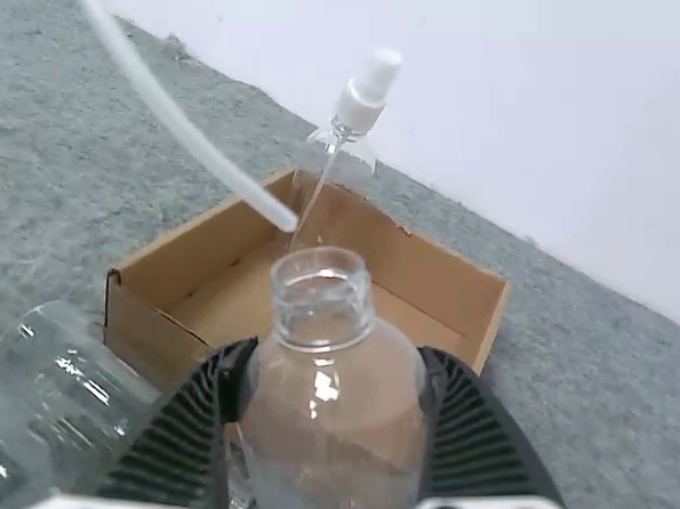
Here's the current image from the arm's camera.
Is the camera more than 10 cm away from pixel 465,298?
yes
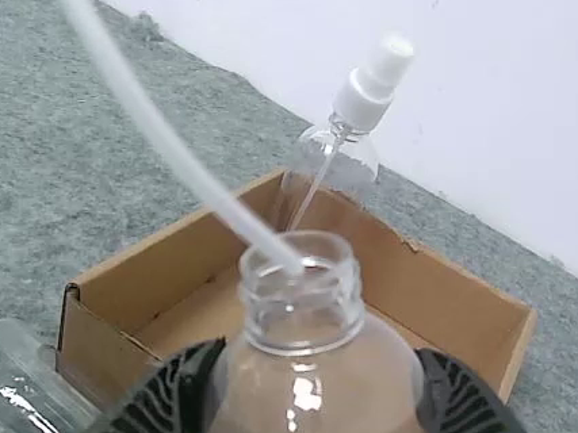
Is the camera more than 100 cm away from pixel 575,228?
no
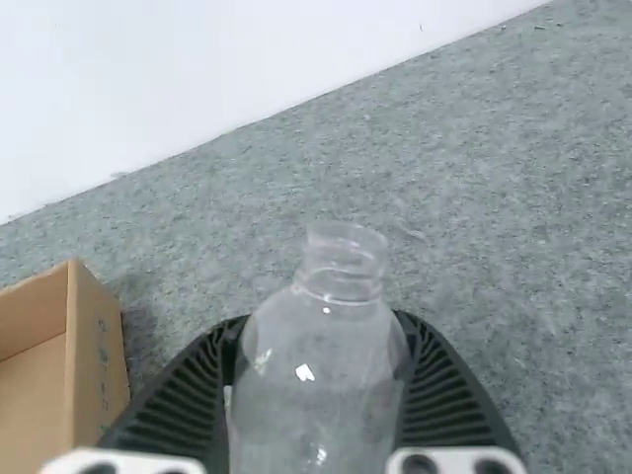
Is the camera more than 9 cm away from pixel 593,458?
yes
